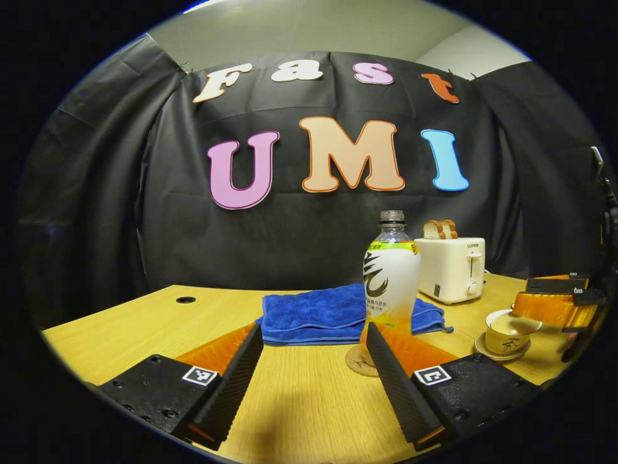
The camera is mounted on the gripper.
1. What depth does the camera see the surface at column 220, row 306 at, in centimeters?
Roughly 43.5 cm.
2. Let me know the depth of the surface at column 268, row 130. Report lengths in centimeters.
Roughly 67.2 cm.
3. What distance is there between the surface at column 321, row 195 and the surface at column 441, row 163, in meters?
Roughly 0.508 m.
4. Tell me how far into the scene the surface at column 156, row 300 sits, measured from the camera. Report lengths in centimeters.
Roughly 41.8 cm.
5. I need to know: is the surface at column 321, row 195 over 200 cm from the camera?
No.
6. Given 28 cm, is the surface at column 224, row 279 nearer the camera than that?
No.
